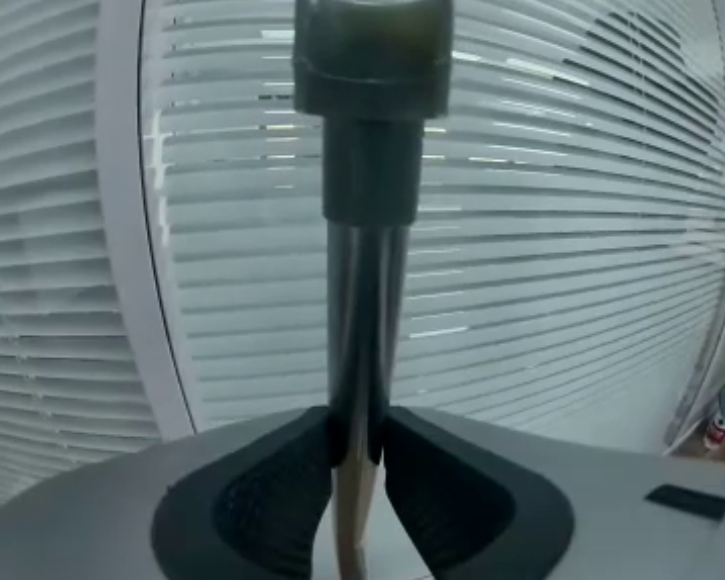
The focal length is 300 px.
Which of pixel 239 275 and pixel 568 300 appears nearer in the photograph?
pixel 239 275

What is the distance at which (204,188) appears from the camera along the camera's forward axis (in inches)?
7.94

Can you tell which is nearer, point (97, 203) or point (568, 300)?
point (97, 203)

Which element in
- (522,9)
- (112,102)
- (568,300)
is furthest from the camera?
(568,300)

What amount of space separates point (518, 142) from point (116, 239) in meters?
0.356

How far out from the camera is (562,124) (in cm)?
25.1

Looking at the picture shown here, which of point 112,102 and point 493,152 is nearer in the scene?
point 112,102

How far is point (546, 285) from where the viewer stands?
0.315 meters

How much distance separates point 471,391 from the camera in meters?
0.342

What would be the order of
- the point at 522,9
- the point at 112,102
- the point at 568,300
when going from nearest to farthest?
1. the point at 112,102
2. the point at 522,9
3. the point at 568,300

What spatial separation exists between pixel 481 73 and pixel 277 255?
0.766 ft

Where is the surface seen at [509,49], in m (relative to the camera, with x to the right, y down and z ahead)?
(0.134, -0.214, 0.209)

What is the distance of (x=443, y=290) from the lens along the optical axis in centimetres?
28.4

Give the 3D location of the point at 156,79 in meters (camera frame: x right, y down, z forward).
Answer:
(-0.149, -0.147, 0.163)

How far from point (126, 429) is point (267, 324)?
0.647 ft

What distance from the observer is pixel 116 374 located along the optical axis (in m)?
0.231

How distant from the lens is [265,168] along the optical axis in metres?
0.207

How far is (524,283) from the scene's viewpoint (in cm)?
30.6

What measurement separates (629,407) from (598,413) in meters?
0.115

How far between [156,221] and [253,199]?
7.6cm

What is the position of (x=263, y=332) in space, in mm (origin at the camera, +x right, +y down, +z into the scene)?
(-86, 38, 259)

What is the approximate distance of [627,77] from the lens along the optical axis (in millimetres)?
241

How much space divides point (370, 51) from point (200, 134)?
0.600ft
